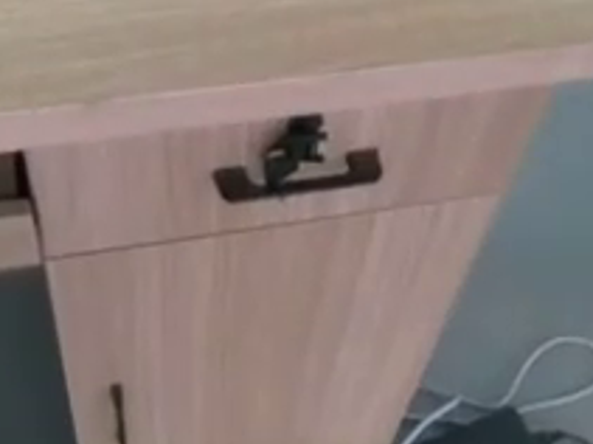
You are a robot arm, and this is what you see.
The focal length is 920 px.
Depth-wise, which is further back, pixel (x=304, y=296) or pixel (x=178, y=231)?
Pixel (x=304, y=296).
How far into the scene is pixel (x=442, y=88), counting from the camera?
54.8 centimetres.
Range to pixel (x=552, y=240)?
144.0 centimetres.
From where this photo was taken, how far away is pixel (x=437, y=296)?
81.9 centimetres.
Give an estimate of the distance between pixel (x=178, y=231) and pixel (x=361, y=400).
41.3 centimetres.
